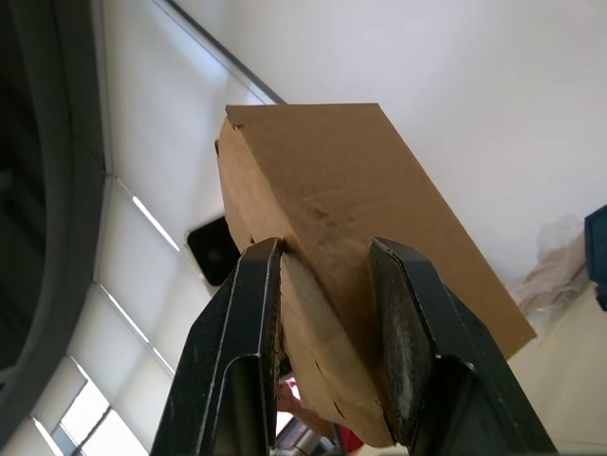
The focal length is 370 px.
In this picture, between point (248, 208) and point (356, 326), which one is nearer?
point (356, 326)

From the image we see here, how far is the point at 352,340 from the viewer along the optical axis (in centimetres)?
8.6

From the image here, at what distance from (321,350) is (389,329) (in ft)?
0.080

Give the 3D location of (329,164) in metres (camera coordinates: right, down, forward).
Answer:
(0.008, -0.020, 0.124)

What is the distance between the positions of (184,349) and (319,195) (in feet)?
0.214

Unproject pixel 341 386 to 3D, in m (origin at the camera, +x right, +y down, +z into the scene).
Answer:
(0.009, 0.040, 0.092)

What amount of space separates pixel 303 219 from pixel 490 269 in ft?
0.222

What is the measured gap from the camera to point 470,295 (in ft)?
0.368

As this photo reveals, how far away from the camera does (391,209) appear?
0.408 ft

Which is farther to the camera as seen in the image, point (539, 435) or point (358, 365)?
point (358, 365)

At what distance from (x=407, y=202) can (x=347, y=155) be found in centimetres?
2.7

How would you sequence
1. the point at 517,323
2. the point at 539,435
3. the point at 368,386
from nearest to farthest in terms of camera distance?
the point at 539,435, the point at 368,386, the point at 517,323

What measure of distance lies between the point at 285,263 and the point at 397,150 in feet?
0.219

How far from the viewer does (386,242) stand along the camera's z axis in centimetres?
8.8

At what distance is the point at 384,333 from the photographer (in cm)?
8.4

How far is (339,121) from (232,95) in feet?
3.378

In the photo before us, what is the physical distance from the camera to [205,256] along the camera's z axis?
0.227m

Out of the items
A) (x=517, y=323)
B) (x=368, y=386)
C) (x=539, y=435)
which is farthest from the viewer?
(x=517, y=323)

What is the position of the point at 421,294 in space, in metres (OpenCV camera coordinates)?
(0.022, 0.013, 0.068)

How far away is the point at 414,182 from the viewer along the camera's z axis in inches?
5.38

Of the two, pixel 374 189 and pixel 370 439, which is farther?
pixel 374 189

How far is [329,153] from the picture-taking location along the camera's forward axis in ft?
0.417

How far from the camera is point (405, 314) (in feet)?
0.234
